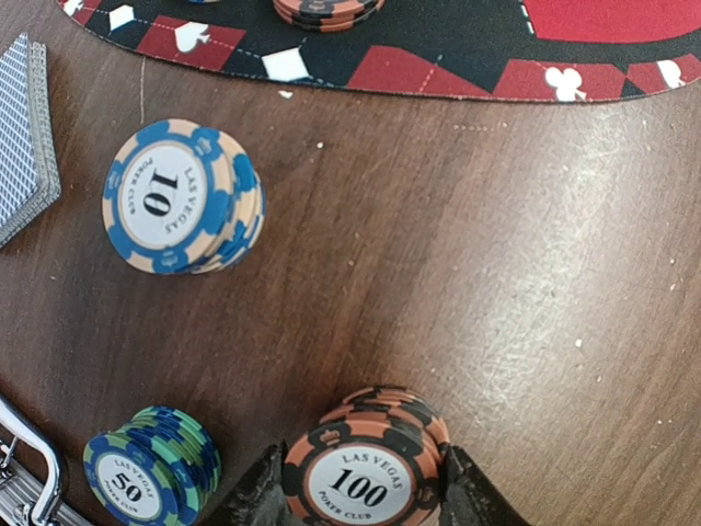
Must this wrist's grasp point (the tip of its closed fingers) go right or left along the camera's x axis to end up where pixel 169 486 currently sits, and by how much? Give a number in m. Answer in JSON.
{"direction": "left", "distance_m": 0.060}

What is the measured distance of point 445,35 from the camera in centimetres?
10.2

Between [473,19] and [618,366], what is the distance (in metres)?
0.13

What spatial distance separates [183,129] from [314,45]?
5.3 centimetres

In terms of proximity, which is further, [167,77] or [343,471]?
[167,77]

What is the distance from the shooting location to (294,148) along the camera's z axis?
0.11 meters

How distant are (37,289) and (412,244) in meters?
0.15

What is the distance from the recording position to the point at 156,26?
0.342 feet

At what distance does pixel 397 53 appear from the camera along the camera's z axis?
103mm

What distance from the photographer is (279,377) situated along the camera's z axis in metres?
0.11

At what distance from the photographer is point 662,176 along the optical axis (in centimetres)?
10.3

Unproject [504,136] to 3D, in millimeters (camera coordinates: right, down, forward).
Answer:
(45, -43, 105)

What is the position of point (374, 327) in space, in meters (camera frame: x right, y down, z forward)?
(0.004, 0.016, 0.110)

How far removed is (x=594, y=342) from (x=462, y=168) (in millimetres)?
74

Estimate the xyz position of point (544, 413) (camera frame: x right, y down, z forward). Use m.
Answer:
(0.063, 0.048, 0.110)

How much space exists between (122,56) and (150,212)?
0.09 metres

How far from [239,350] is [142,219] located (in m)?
0.05

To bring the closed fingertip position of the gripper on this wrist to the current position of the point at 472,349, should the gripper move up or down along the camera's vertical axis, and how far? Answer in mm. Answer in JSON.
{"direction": "up", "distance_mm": 30}

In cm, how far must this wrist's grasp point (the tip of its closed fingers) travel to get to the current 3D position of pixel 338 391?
2.6

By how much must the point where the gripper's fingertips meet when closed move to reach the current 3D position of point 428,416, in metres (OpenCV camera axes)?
(0.018, -0.013, 0.003)

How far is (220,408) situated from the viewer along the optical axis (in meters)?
0.11

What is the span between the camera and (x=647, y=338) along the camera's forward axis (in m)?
0.11

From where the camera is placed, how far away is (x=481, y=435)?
4.37 inches

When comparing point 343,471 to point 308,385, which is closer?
point 343,471
